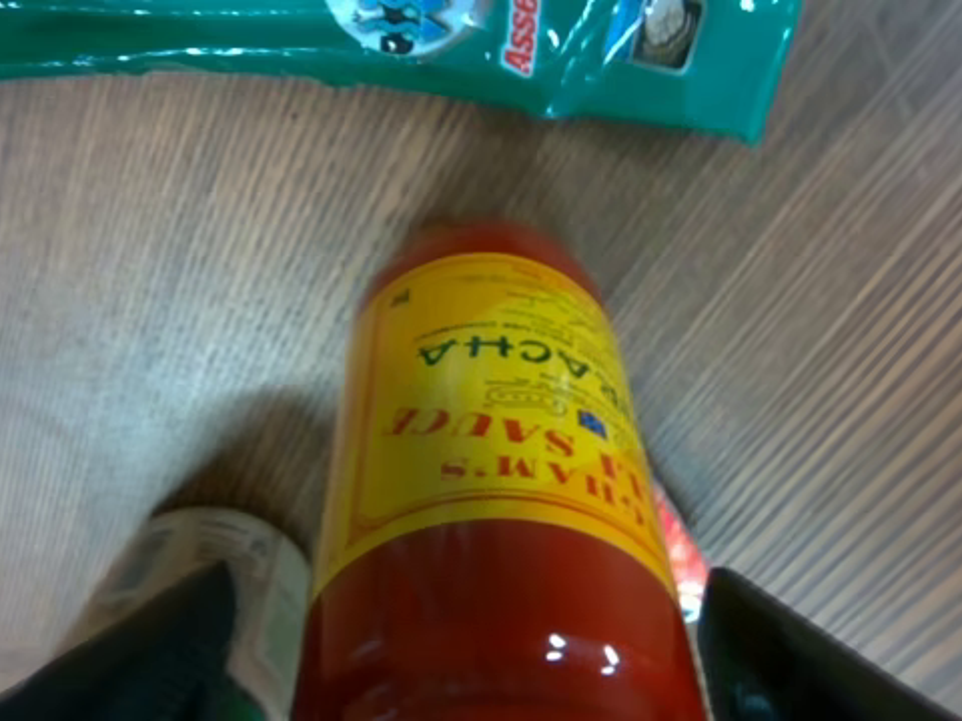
Gripper needs to go left or right to reach the teal wipes packet?
A) left
B) right
B) right
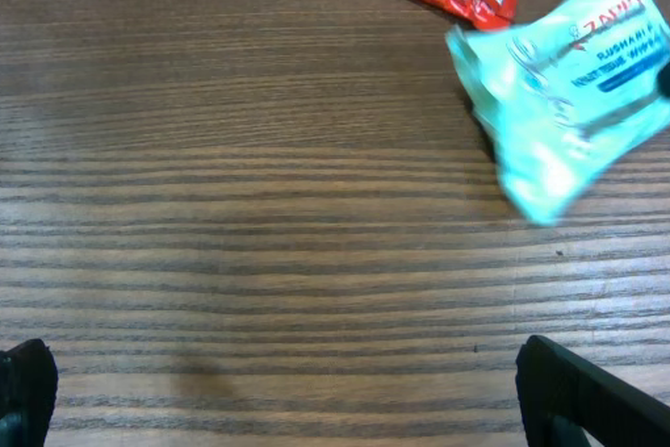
Gripper needs to go left or right to reach the packet located at [560, 72]?
A) right
B) left
A) right
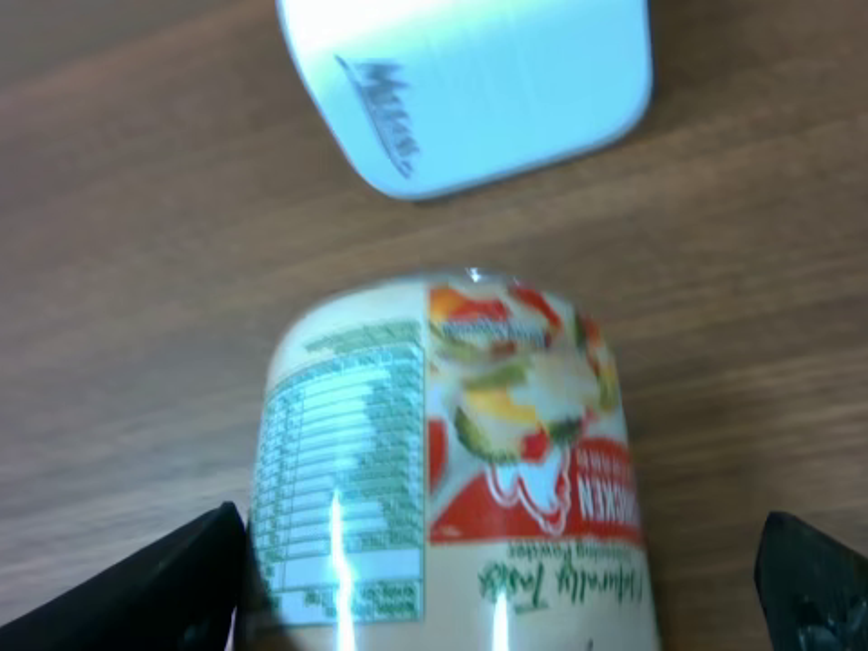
Gripper needs to go left or right to reach the printed nutrition label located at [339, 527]?
A) right
B) left
B) left
